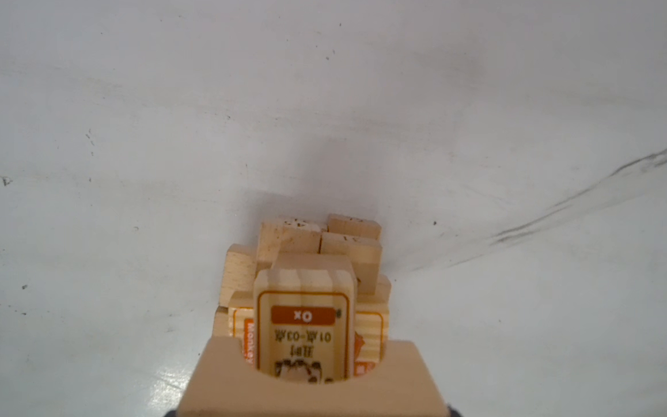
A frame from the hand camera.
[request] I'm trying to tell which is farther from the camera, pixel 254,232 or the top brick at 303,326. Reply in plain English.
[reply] For pixel 254,232 versus the top brick at 303,326, the deeper object is pixel 254,232.
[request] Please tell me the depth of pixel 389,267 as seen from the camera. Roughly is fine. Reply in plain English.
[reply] Pixel 389,267 has a depth from the camera of 20 centimeters.
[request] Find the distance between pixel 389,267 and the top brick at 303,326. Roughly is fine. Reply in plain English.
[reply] The distance separating pixel 389,267 and the top brick at 303,326 is roughly 10 centimeters.
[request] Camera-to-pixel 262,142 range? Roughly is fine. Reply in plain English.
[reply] Pixel 262,142 appears at a camera distance of 19 centimeters.
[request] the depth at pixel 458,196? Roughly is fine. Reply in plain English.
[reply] The photo places pixel 458,196 at a depth of 20 centimeters.
